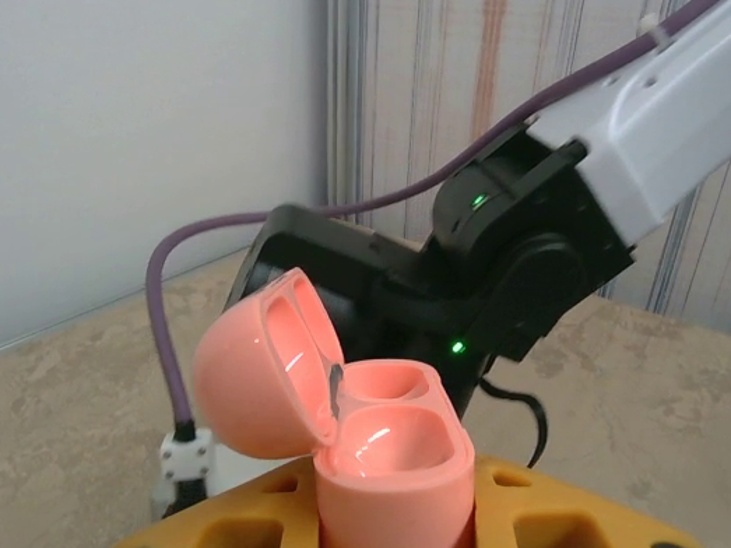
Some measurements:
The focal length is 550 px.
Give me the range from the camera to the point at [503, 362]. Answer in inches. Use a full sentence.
The distance between the lens and the point at [503, 362] is 22.8in.

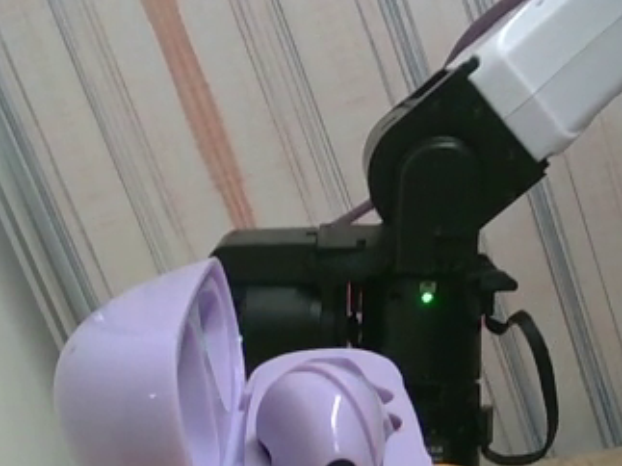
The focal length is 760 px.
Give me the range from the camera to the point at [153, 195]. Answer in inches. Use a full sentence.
The distance between the lens and the point at [153, 195] is 32.9in.

